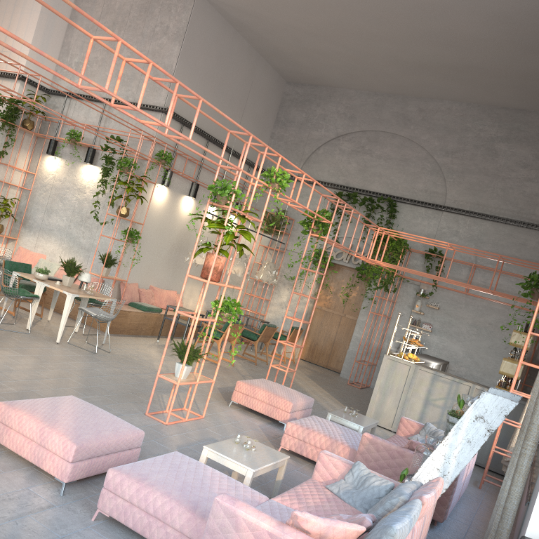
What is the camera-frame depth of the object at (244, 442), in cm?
576.9
